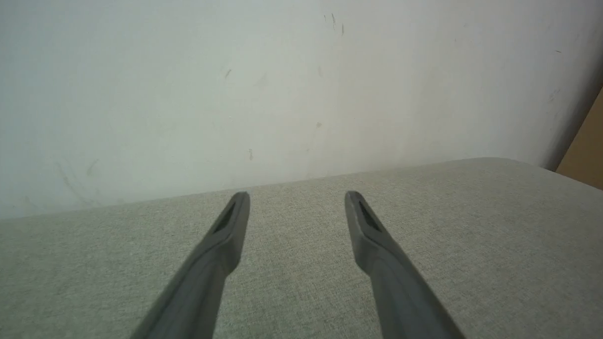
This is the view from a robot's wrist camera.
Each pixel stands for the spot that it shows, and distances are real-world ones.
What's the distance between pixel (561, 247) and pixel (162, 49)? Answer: That's roughly 49.7 centimetres.
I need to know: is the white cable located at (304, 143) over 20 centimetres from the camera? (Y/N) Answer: I don't see a white cable.
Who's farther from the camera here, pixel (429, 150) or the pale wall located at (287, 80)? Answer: Pixel (429, 150), by depth.
